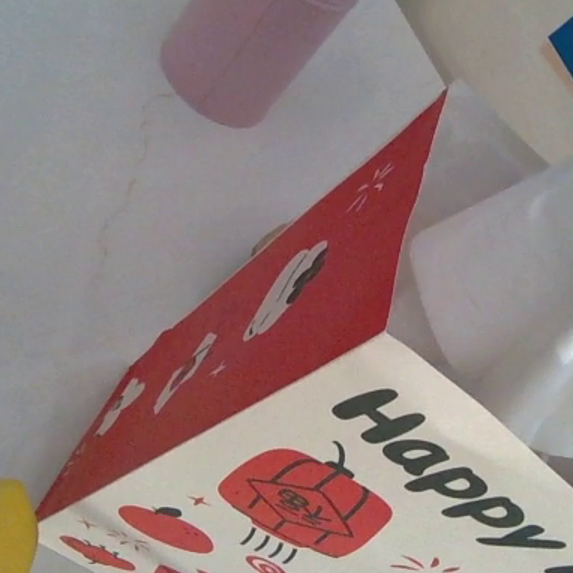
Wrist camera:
Sideways and up-down adjustment to point the claw at the pink cylinder at 261,11?
[A] 4.4 cm to the left / 6.8 cm up
[B] 4.4 cm to the right / 6.8 cm up
[C] 4.4 cm to the right / 6.8 cm down
[D] 4.4 cm to the left / 6.8 cm down
Answer: A
If we only count the gripper's forward direction, how far is the pink cylinder at 261,11 from the fingertips?
[A] 77.5 cm
[B] 38.7 cm
Answer: B
